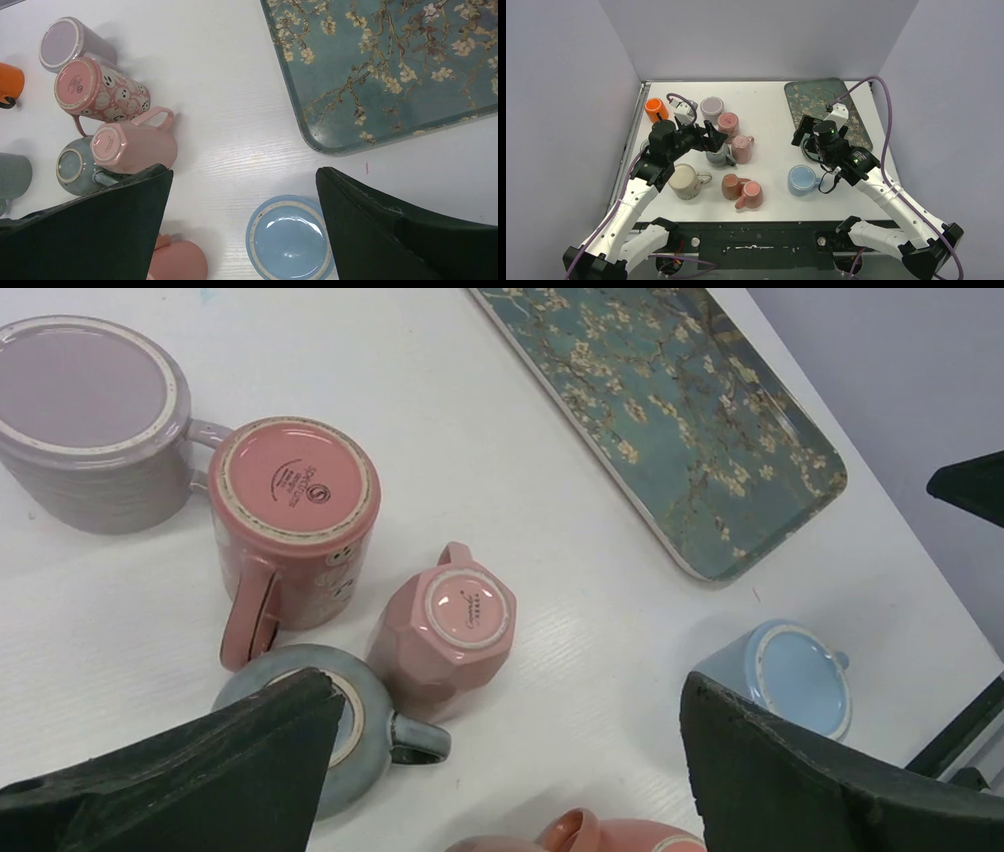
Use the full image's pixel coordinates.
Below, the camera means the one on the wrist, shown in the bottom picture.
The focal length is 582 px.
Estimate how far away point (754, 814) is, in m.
0.099
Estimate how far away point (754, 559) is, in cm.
56.8
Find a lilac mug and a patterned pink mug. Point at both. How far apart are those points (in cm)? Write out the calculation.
Lilac mug: pixel (76, 415), depth ≈ 30.1 cm
Patterned pink mug: pixel (297, 508), depth ≈ 29.7 cm
Gap across the image ≈ 12.9 cm
Depth gap = 30.1 - 29.7 = 0.4 cm
Distance = √(gap across the image² + depth gap²) = √(12.9² + 0.4²) = 12.9 cm
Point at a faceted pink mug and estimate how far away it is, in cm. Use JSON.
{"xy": [451, 622], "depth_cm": 31.0}
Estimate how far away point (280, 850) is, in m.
0.116
